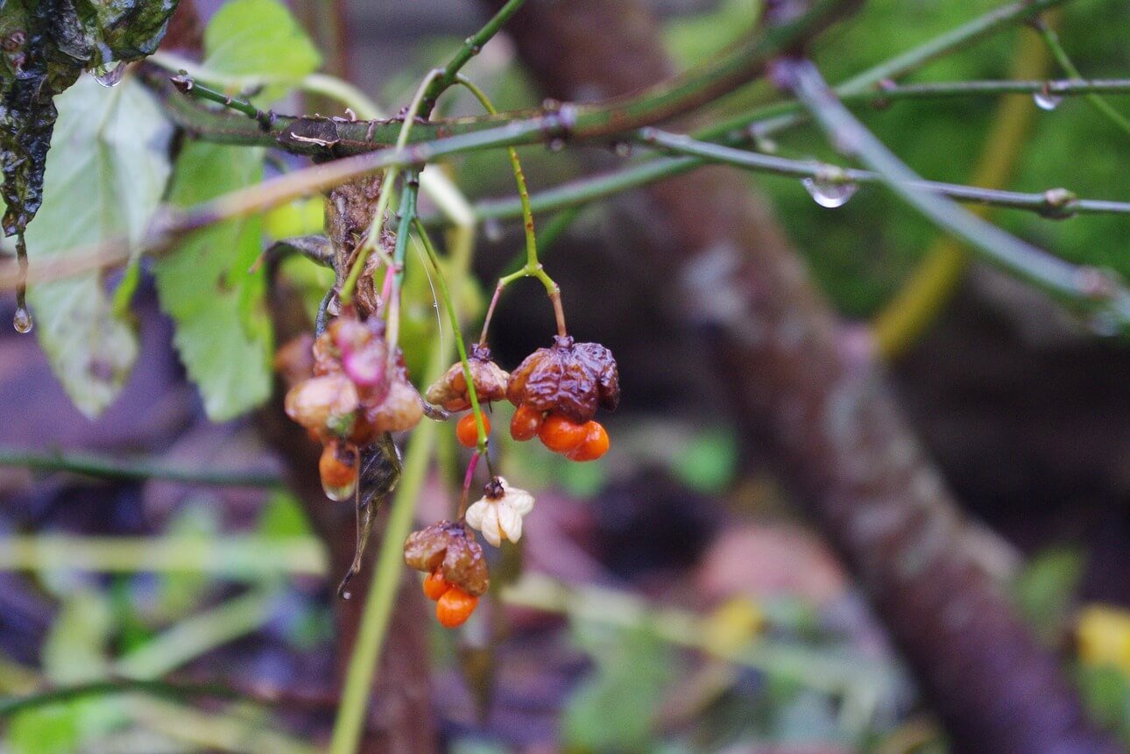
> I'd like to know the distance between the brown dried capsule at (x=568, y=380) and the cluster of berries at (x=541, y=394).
It's about 3 millimeters.
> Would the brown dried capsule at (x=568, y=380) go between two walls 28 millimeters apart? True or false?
True
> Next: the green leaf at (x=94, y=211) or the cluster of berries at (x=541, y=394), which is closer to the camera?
It looks like the cluster of berries is nearer.
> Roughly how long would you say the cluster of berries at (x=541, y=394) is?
Roughly 20 millimeters at its longest.
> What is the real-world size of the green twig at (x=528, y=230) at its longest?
27 millimeters.
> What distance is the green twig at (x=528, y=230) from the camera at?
Maybe 146 millimeters.
